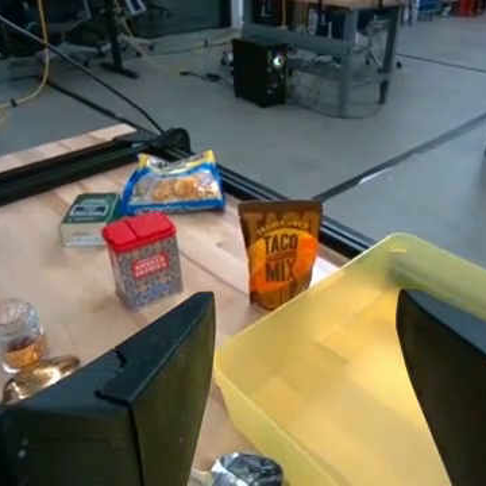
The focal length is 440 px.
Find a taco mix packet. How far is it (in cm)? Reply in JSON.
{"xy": [280, 253], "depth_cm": 42.5}
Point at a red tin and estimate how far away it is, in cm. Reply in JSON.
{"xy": [143, 261], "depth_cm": 43.0}
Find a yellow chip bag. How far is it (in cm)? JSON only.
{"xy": [170, 185], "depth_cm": 61.2}
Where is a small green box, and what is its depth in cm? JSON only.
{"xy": [89, 218], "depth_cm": 54.4}
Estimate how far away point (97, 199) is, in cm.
58.2
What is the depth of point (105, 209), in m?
0.559
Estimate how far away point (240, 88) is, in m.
3.704
